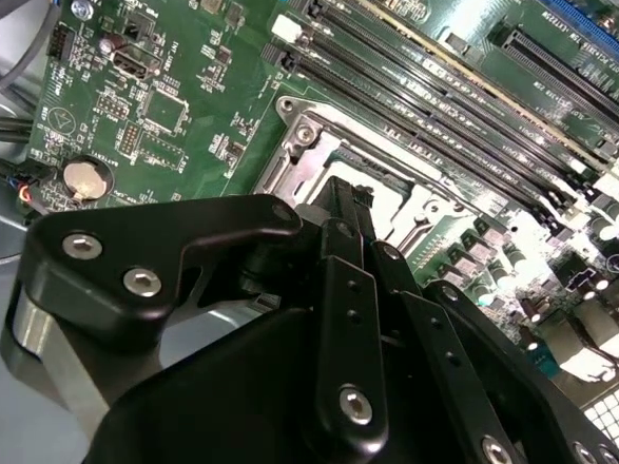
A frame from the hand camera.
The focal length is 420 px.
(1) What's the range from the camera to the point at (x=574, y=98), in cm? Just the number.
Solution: 16
